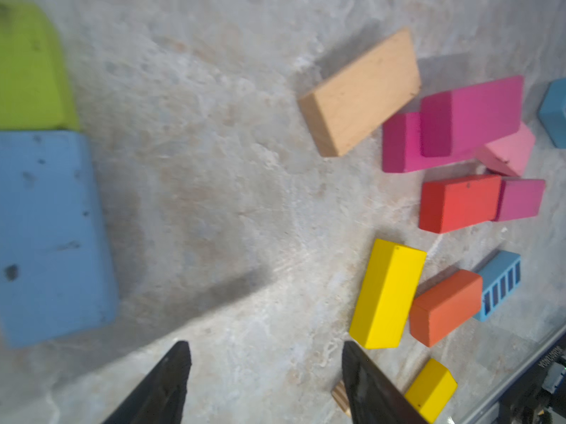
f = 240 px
The planar move that aligns the end effector with the yellow block @ (396, 262) is 74 mm right and 4 mm up.
I need to move sideways to line up with the light blue block @ (21, 175), and the move is 70 mm left.
Projected onto the approach axis, the distance from the fingertips to the orange block @ (447, 305) comes to 60 mm.
